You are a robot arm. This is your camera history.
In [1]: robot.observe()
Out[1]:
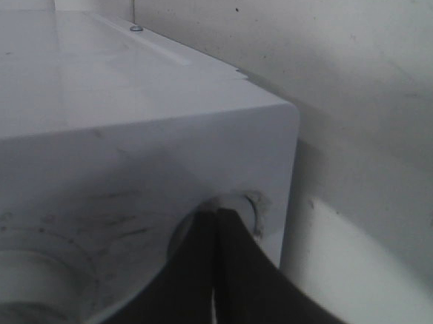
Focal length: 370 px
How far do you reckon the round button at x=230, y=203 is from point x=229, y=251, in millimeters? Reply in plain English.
A straight line from the round button at x=230, y=203 to point x=229, y=251 would be 29 millimetres long.
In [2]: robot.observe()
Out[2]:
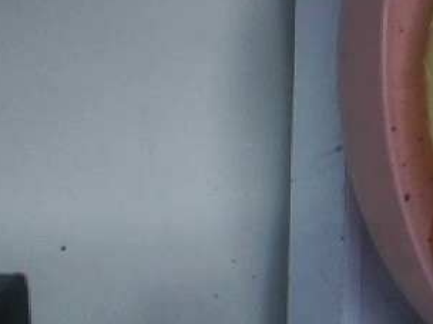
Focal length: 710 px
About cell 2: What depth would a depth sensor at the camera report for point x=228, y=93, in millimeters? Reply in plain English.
Point x=228, y=93 appears at a camera distance of 251 millimetres.
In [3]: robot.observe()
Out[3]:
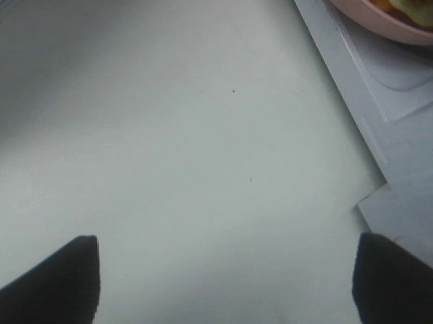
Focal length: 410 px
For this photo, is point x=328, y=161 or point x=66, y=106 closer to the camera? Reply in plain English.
Looking at point x=328, y=161 and point x=66, y=106, what sits nearer the lens is point x=66, y=106.
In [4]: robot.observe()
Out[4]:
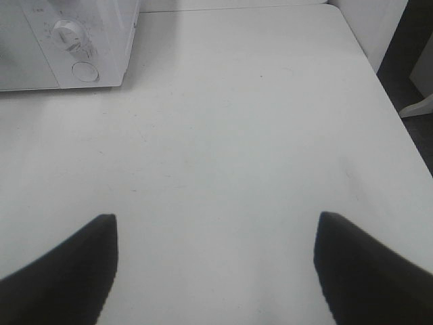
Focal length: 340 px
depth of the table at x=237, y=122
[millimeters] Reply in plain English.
The table at x=237, y=122 appears at a camera distance of 481 millimetres.
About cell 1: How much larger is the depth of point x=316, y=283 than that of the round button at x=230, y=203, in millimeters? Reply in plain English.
The difference in camera distance, point x=316, y=283 minus the round button at x=230, y=203, is 34 millimetres.
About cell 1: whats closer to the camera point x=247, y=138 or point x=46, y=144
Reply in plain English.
Between point x=247, y=138 and point x=46, y=144, the one that comes first in depth is point x=46, y=144.
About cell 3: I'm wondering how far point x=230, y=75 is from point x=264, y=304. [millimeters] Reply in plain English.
The estimated distance from point x=230, y=75 to point x=264, y=304 is 170 millimetres.
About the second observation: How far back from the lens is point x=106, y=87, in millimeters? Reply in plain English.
The camera sees point x=106, y=87 at a depth of 228 millimetres.
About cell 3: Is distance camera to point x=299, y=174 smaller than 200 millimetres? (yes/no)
no
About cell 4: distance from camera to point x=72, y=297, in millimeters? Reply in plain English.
The range from the camera to point x=72, y=297 is 85 millimetres.
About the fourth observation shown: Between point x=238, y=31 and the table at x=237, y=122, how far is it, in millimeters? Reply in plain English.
As the crow flies, the table at x=237, y=122 to point x=238, y=31 is 237 millimetres.
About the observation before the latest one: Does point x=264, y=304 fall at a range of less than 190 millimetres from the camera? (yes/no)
no
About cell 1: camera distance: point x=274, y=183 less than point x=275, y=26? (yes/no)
yes
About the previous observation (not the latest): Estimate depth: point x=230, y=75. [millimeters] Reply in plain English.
The depth at point x=230, y=75 is 313 millimetres.
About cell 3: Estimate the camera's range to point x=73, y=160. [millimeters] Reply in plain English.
Point x=73, y=160 lies at roughly 270 millimetres from the camera.
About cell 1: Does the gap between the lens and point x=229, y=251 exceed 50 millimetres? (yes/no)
yes
